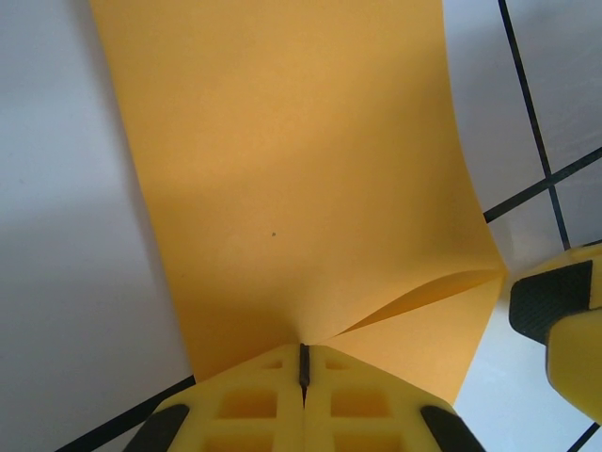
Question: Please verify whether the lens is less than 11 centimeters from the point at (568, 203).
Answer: No

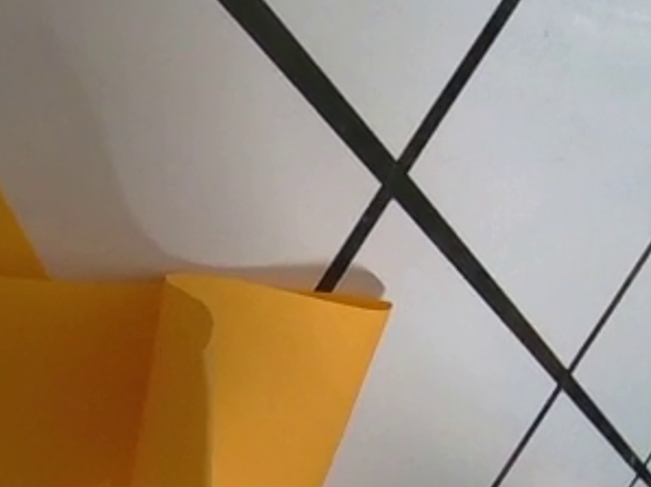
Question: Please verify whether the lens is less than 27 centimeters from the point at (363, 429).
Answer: Yes

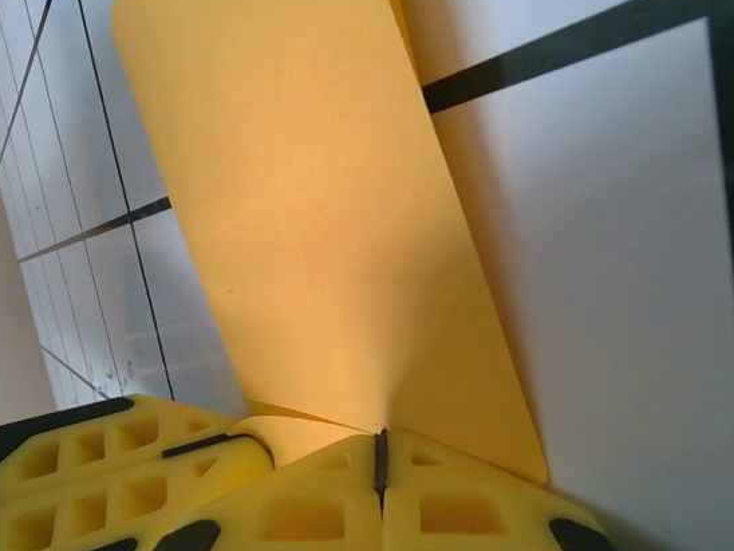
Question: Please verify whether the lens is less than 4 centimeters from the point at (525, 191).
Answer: No

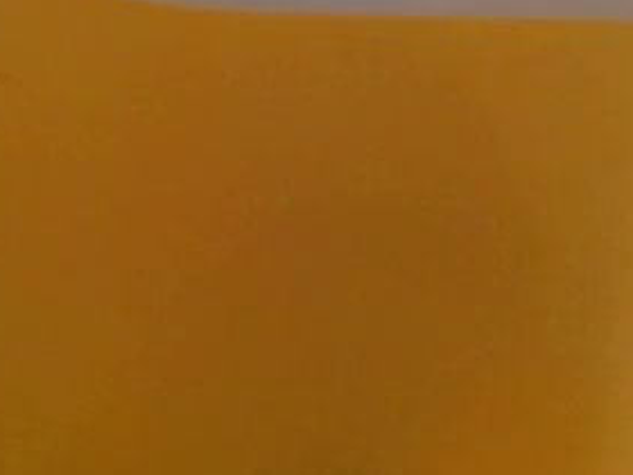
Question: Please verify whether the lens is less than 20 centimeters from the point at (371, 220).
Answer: Yes

